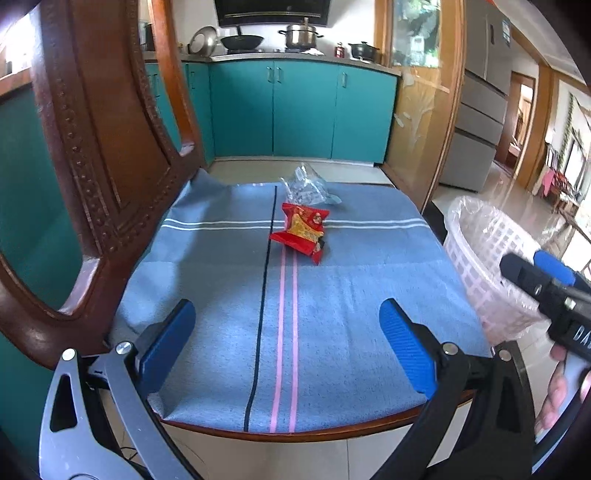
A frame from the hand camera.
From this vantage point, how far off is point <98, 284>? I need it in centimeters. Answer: Around 13 centimeters.
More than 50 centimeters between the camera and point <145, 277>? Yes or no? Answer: No.
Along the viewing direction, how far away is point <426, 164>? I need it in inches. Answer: Around 40 inches.
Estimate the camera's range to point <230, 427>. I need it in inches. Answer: Around 5 inches.
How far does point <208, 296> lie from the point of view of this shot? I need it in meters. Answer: Around 0.23 meters.
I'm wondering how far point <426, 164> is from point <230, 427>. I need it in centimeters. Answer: Around 132 centimeters.
